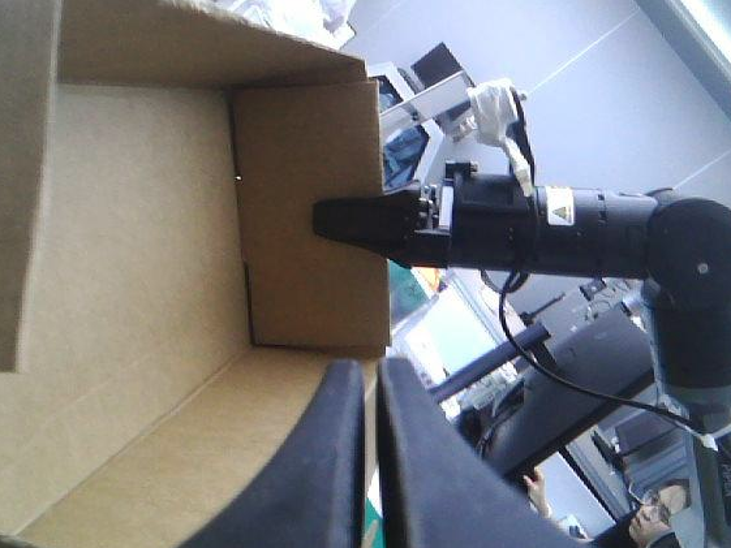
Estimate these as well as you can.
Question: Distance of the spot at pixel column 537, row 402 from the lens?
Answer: 1.28 metres

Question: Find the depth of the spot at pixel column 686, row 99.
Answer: 3.54 metres

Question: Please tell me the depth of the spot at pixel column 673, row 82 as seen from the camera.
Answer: 3.55 metres

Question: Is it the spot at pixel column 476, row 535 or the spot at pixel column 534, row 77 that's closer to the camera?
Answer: the spot at pixel column 476, row 535

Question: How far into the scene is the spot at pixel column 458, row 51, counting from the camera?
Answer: 3.95 metres

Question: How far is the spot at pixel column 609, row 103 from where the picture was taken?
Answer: 3.66 metres

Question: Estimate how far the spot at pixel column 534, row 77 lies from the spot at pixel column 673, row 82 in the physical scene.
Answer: 0.75 metres

